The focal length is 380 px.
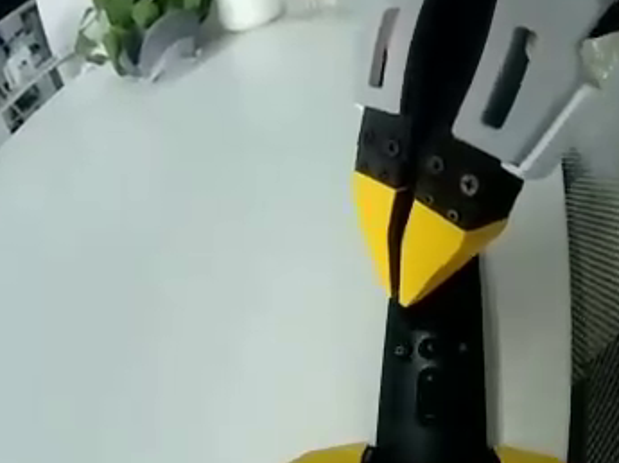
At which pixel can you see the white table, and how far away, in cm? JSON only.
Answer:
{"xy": [146, 336], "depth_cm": 19.1}

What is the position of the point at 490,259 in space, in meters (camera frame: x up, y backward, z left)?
(-0.013, -0.162, -0.084)

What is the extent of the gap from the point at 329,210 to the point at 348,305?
0.212ft

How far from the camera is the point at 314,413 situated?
141 mm

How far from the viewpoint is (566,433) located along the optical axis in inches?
3.93

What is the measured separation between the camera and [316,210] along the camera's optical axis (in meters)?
0.218

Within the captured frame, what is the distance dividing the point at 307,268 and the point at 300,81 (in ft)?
0.748

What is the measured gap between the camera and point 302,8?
52.5cm

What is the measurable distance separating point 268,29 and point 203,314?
48.5 cm

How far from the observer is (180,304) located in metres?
0.200

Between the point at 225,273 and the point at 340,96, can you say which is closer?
the point at 225,273

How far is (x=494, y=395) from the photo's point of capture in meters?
0.119

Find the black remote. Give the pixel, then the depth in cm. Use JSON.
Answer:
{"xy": [429, 417], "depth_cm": 10.3}

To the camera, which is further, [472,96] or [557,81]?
[472,96]

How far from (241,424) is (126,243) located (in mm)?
163

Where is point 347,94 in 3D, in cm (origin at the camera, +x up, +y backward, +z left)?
(11.7, -31.0, -2.7)

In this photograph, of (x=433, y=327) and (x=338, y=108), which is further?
(x=338, y=108)

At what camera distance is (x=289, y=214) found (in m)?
0.222

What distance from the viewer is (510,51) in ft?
0.250
